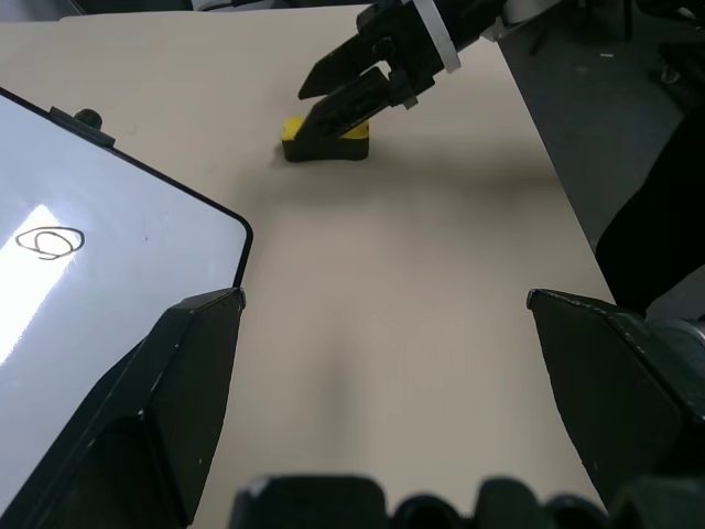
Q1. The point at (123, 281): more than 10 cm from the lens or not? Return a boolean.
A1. true

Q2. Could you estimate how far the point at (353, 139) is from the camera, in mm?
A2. about 332 mm

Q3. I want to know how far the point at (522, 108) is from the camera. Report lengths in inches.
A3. about 16 in

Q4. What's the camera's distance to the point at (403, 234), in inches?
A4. about 12 in

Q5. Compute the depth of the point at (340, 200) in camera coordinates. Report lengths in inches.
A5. about 13 in

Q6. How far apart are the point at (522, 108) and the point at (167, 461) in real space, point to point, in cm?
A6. about 42 cm

